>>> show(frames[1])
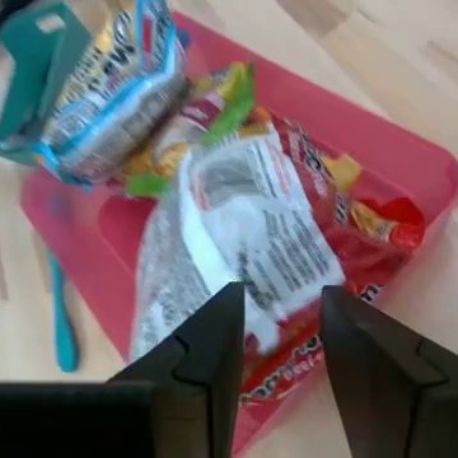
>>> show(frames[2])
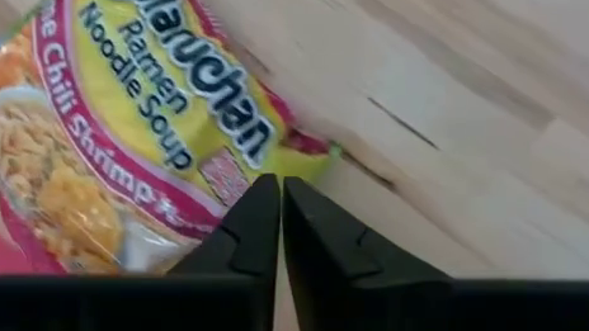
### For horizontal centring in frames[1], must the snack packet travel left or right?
right

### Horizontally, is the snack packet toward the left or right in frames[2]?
left

